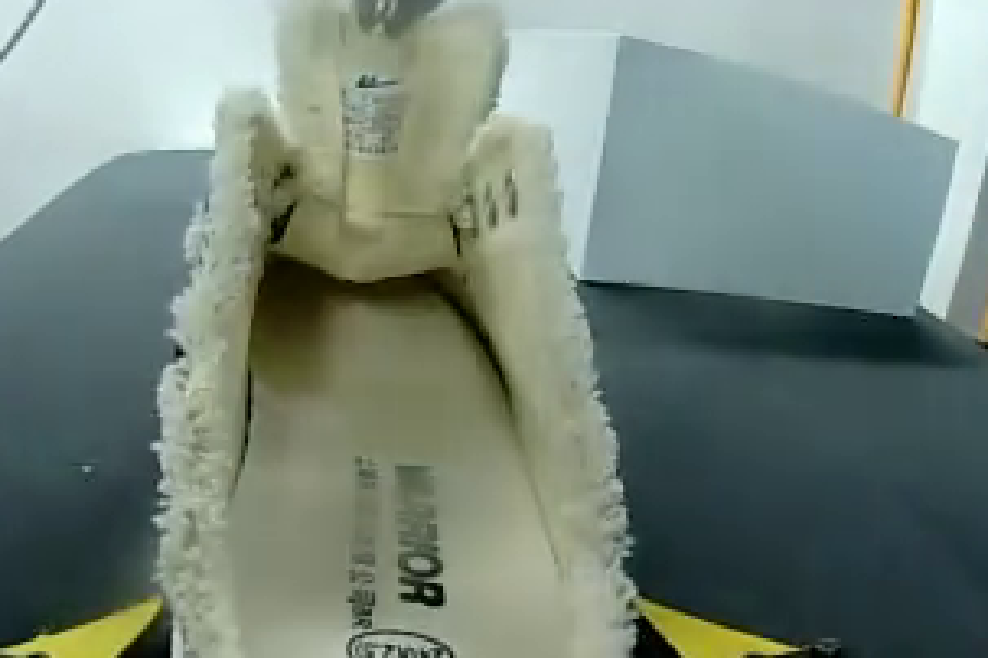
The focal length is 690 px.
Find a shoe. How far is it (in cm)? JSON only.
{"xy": [327, 656], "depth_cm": 10.3}
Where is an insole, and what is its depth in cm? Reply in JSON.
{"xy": [392, 571], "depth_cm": 12.1}
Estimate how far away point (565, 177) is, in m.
0.403
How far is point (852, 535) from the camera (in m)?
0.185
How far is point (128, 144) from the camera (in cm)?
137.0
